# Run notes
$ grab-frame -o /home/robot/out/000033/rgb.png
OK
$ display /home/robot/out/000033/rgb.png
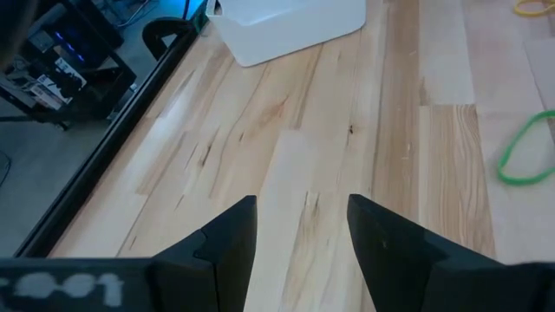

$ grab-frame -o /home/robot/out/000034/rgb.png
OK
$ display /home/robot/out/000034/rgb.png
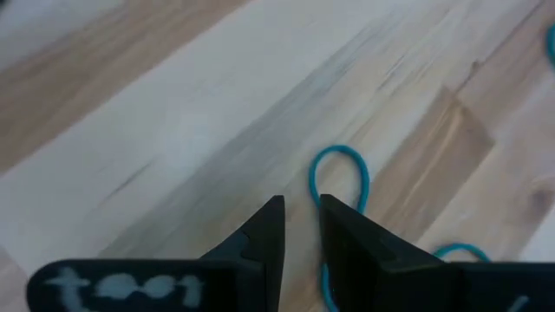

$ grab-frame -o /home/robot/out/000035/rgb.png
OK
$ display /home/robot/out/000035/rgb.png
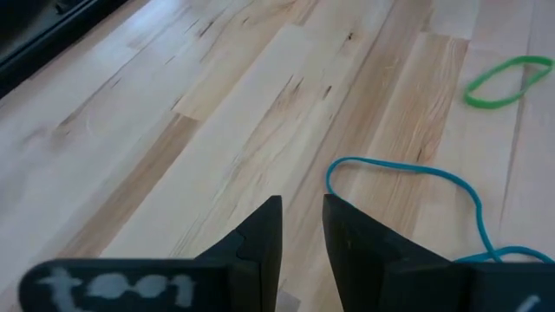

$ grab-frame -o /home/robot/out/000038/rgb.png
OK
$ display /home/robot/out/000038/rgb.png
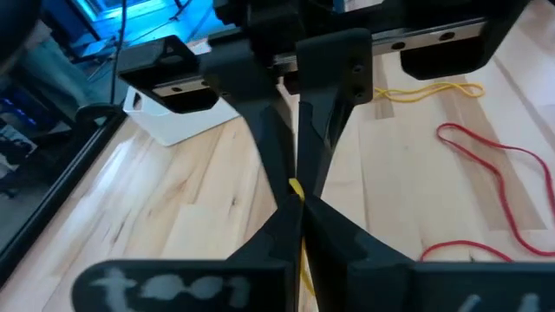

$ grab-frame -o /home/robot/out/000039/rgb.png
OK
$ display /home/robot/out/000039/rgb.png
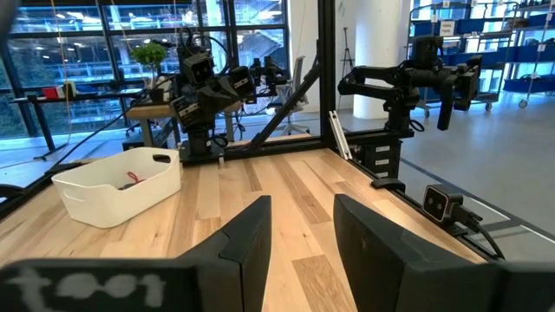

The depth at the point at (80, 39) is 377.6 cm.
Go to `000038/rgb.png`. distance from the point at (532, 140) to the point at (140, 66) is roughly 33.6 cm
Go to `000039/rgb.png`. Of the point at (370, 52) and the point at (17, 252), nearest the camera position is the point at (17, 252).
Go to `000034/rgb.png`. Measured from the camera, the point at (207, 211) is 10.9 cm away.
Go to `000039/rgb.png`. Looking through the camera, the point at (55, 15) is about 361.1 cm away.
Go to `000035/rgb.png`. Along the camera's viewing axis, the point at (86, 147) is 24.0 cm out.
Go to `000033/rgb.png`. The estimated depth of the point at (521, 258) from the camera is 16.8 cm.
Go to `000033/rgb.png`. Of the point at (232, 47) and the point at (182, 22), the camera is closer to the point at (232, 47).
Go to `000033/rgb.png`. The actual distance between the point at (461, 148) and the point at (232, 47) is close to 28.7 cm.
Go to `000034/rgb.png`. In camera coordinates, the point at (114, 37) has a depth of 11.2 cm.
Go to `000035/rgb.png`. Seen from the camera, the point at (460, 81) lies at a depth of 22.8 cm.
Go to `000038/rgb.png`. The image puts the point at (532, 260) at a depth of 20.3 cm.
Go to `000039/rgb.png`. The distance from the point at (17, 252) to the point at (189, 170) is 35.3 cm.
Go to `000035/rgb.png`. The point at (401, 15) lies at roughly 28.3 cm from the camera.
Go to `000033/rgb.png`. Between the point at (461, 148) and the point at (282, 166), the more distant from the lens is the point at (282, 166).
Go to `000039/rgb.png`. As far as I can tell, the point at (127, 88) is 375.1 cm from the camera.
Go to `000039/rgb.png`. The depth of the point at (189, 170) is 70.9 cm.
